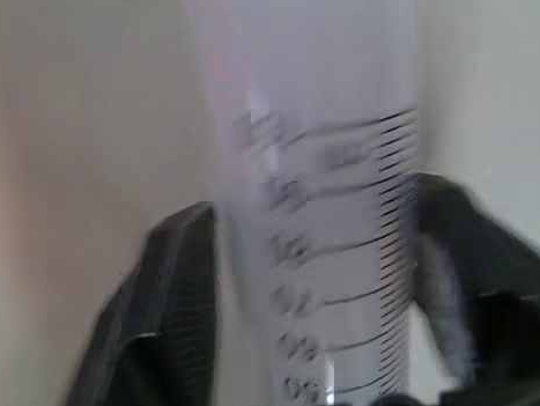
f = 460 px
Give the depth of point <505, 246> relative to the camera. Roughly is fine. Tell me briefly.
The depth is 71 millimetres.
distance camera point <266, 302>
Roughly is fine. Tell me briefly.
Maybe 88 millimetres.
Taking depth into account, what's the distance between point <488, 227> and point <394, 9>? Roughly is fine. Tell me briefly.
About 38 millimetres, straight-line.
